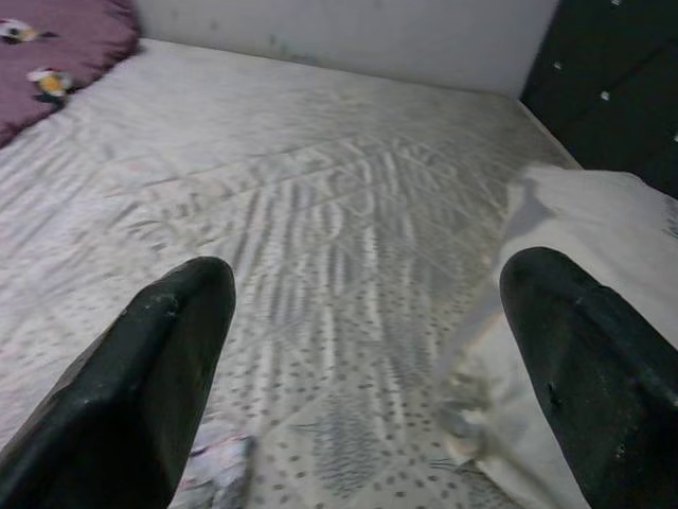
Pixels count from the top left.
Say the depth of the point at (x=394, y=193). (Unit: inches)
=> 32.6
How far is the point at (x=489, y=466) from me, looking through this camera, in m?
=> 0.414
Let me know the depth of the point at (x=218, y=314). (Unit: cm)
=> 9.6
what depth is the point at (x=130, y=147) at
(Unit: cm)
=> 81.0
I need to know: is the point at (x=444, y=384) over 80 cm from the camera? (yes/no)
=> no
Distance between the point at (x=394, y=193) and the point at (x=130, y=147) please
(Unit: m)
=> 0.505
